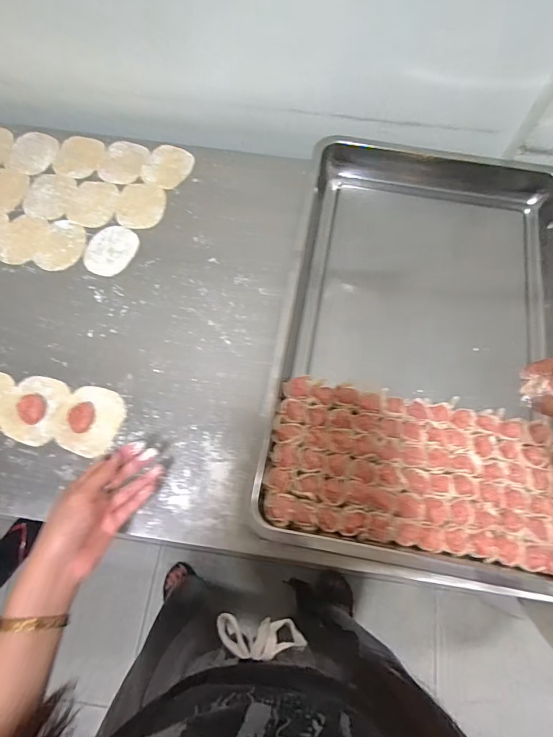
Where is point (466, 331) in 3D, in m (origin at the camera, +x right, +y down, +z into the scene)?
(0.266, -0.051, 0.590)

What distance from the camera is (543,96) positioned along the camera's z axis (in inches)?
23.02

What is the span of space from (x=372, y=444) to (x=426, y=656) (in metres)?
0.96

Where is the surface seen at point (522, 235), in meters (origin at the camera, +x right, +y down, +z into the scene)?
(0.379, -0.205, 0.650)

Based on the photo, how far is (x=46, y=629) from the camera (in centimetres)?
34.8

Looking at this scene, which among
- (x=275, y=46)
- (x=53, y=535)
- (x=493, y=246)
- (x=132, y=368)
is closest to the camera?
(x=53, y=535)

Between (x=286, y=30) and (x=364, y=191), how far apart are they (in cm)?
32.8

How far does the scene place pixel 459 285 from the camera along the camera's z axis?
61.9 centimetres

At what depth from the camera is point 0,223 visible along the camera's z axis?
0.63m

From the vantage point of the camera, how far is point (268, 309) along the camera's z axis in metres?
0.59

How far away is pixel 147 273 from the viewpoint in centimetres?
60.9

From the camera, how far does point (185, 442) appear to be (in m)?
0.53

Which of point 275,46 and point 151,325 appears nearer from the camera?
point 151,325

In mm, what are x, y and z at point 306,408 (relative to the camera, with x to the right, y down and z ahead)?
(37, 49, 513)

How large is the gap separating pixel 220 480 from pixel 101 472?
14.6cm

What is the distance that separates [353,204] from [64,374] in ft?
1.61

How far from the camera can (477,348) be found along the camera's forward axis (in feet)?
1.89

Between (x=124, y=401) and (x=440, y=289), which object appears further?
(x=440, y=289)

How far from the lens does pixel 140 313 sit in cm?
59.2

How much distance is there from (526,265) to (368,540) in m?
0.47

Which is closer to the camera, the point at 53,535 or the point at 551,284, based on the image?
the point at 53,535

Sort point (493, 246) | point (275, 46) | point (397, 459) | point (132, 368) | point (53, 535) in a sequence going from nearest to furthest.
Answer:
point (53, 535) < point (397, 459) < point (132, 368) < point (493, 246) < point (275, 46)

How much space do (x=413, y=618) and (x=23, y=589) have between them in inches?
43.24
